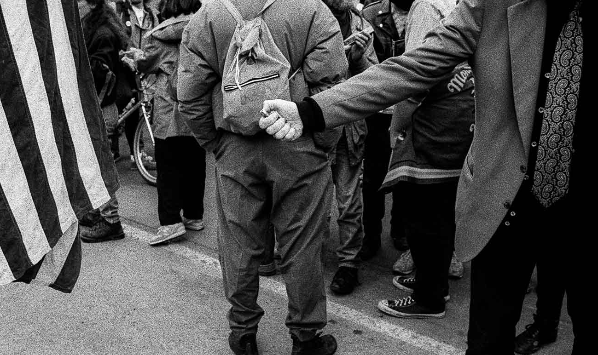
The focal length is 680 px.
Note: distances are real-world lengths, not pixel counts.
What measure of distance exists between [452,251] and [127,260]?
7.10 ft

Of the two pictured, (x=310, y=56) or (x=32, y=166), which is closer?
(x=32, y=166)

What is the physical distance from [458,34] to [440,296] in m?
1.83

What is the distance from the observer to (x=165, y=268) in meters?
4.43

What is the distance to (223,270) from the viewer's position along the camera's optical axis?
3311 mm

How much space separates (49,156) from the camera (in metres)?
2.62

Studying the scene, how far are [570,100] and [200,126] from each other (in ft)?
5.51

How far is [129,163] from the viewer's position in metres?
7.35

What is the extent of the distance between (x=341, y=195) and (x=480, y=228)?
184 centimetres

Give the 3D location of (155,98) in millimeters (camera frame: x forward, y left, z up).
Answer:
(4947, 1063, 586)

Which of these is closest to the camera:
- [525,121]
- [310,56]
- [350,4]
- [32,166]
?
[525,121]

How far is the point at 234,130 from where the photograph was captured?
9.87ft

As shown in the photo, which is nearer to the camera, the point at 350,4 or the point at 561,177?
the point at 561,177

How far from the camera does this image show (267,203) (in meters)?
3.19

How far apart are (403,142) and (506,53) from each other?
1373mm

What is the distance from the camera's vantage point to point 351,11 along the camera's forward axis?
429 cm

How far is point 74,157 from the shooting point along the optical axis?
2.75m

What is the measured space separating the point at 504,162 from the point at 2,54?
181 cm

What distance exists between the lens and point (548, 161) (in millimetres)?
2198

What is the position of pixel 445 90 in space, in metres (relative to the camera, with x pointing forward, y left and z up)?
(3.38, -0.72, 0.43)

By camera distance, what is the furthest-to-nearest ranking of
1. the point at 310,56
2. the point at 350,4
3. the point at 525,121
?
the point at 350,4 → the point at 310,56 → the point at 525,121

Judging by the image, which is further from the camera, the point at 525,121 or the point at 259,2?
the point at 259,2

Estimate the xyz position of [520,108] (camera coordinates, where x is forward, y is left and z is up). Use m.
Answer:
(2.18, -0.70, 0.22)
